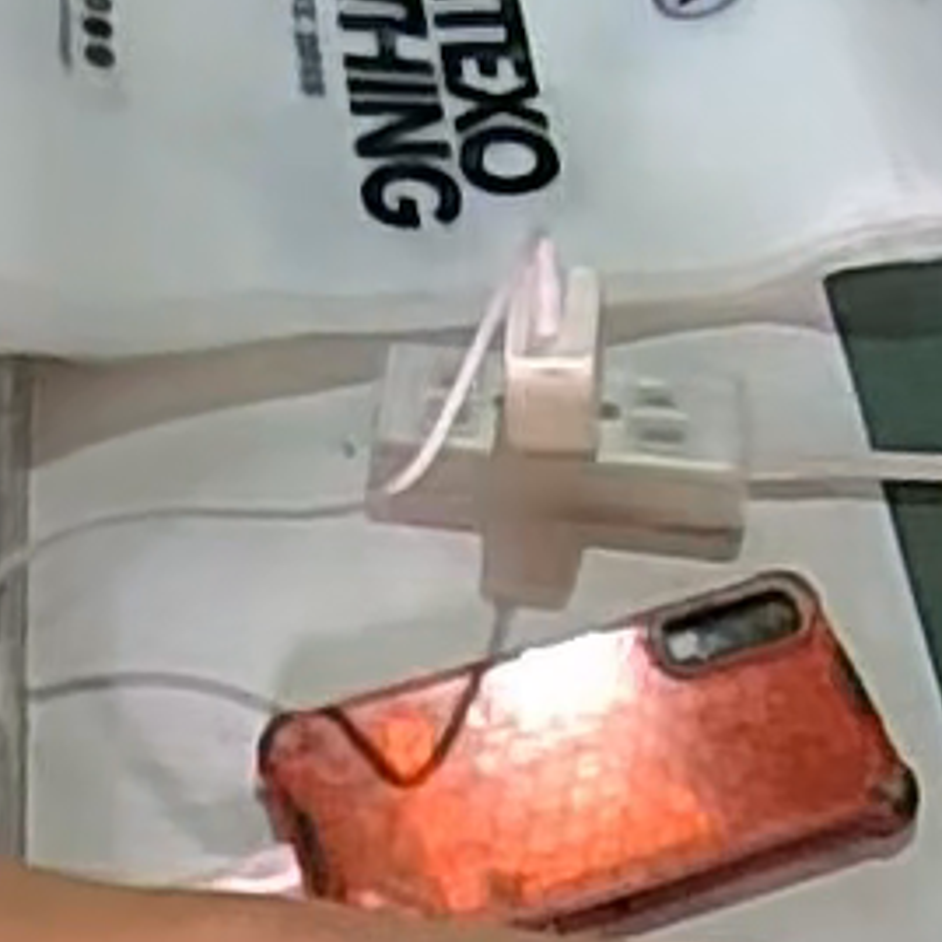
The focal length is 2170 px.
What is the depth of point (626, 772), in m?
0.585
